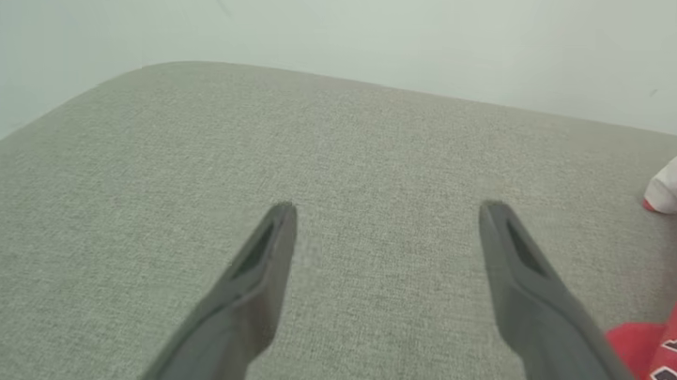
The camera sees the point at (x=115, y=346) at a depth of 20 centimetres.
From the viewpoint of this photo, the point at (x=495, y=184) is 30 centimetres away.
Relative to the camera, the point at (x=250, y=87) is deeper than the point at (x=148, y=310) by 22 centimetres.
The point at (x=410, y=243) appears at a camera distance of 25 centimetres.
In this photo, of the point at (x=64, y=89) and the point at (x=246, y=121), the one closer to the camera is the point at (x=246, y=121).
